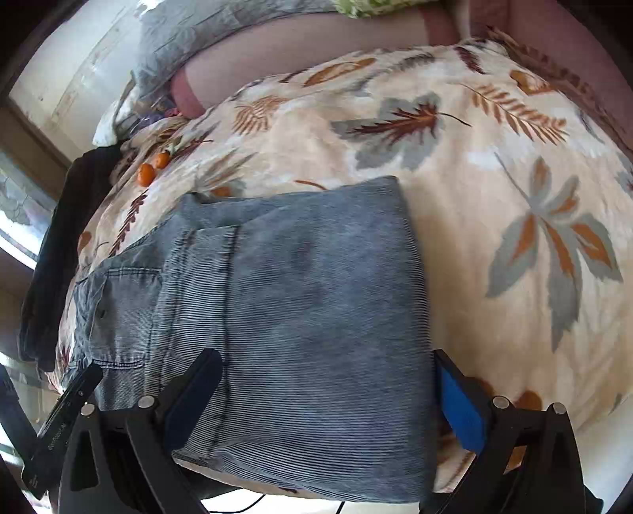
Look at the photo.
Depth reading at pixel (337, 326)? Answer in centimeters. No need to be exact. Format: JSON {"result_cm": 13}
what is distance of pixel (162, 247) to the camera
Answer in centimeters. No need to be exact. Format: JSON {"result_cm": 22}
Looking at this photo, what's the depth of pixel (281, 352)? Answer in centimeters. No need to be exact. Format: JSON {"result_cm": 13}
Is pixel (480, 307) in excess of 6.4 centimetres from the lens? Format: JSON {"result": true}
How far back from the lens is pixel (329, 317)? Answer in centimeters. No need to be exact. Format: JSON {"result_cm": 13}
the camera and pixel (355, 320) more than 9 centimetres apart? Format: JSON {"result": true}
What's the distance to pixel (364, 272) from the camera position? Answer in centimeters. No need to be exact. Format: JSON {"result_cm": 13}
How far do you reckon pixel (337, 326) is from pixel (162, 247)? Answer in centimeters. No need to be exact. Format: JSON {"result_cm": 21}
